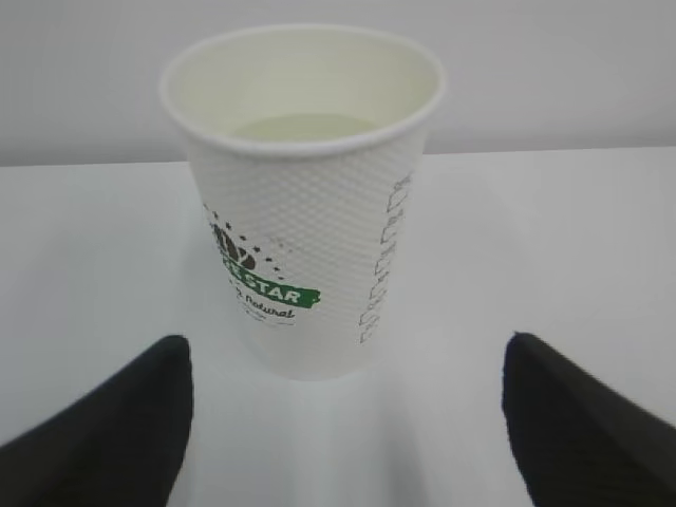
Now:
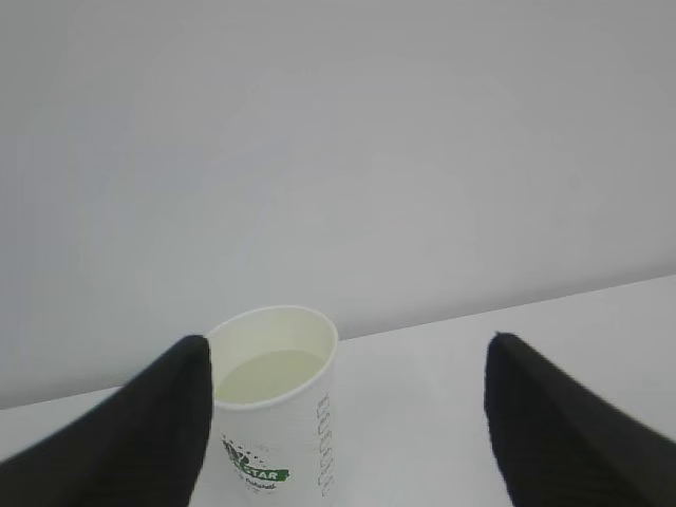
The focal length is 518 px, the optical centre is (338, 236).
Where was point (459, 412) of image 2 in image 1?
[565, 265]
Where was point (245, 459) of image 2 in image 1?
[249, 262]
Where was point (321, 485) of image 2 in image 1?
[363, 326]
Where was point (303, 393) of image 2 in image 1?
[378, 149]
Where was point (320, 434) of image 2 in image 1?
[383, 244]
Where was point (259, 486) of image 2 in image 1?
[266, 310]
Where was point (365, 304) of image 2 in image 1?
[435, 112]
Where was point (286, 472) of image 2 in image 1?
[316, 295]
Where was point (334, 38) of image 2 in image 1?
out of view
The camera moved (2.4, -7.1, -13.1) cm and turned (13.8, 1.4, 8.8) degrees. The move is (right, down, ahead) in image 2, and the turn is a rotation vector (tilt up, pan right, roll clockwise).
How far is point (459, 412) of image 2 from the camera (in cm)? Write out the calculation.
Same point in image 1: (565, 265)
Lens distortion: small
With the camera's turn undone = (565, 265) rotated by (-13.8, -1.4, -8.8) degrees = (569, 357)
Parallax in x = 569 - 459 = 110 px
Pixels from centre = 569 - 338 = 231 px
Depth = (focal length * move right - pixels from centre * move ahead) / parallax = (518 * 2.4 - 231 * (-13.1)) / 110 = (1243.2 - (-3026.1)) / 110 = 4269.3 / 110 = 38.8 cm
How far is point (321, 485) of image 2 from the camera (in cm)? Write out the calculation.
Same point in image 1: (363, 326)
Lens distortion: small
With the camera's turn undone = (363, 326) rotated by (-13.8, -1.4, -8.8) degrees = (376, 458)
Parallax in x = 376 - 321 = 55 px
Pixels from centre = 376 - 338 = 38 px
Depth = (focal length * move right - pixels from centre * move ahead) / parallax = (518 * 2.4 - 38 * (-13.1)) / 55 = (1243.2 - (-497.8)) / 55 = 1741 / 55 = 31.7 cm
